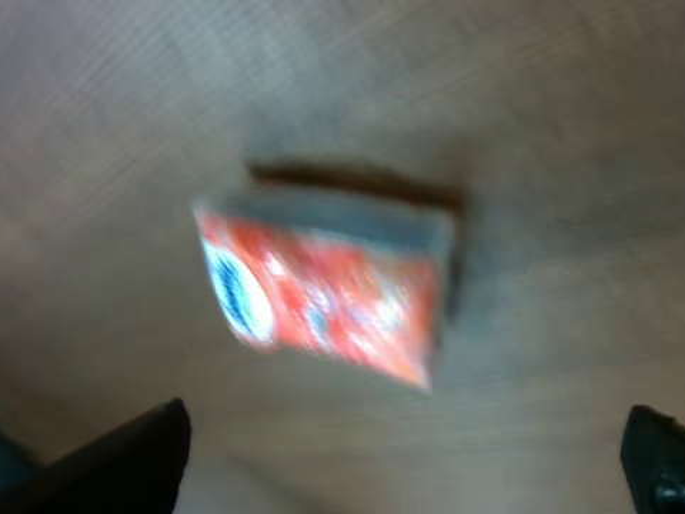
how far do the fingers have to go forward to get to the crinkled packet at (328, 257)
Around 40 millimetres to go.

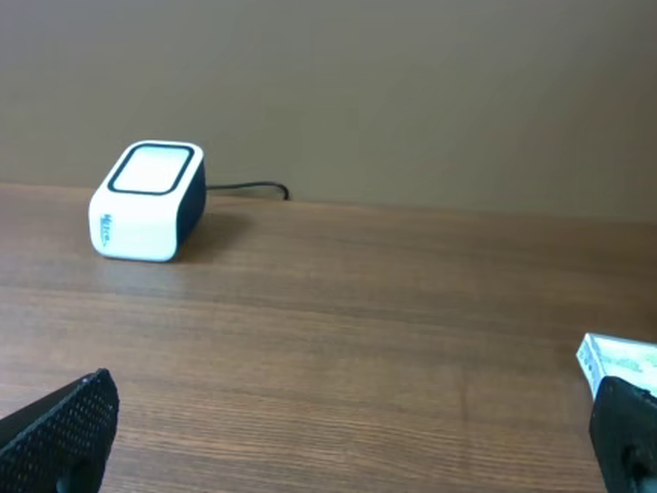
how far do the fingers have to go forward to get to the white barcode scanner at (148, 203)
Around 366 millimetres to go.

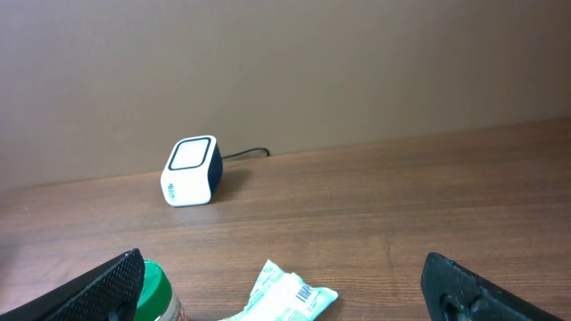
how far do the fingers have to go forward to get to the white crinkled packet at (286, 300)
Around 117 millimetres to go.

